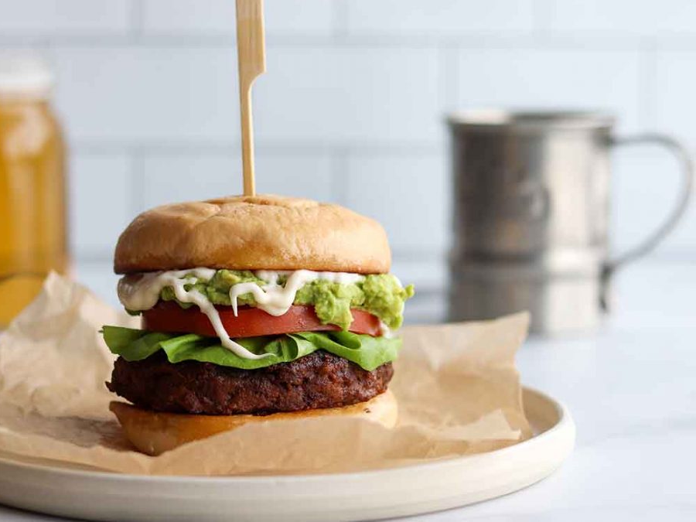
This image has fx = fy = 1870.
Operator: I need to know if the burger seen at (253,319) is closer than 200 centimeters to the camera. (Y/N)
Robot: Y
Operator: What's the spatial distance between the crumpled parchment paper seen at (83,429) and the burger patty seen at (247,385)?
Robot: 8.0 centimeters
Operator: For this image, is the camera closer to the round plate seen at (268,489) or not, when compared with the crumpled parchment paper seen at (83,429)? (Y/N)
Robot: Y
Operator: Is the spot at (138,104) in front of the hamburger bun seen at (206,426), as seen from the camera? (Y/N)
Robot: N
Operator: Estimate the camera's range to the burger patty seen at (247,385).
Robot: 65.0 centimeters
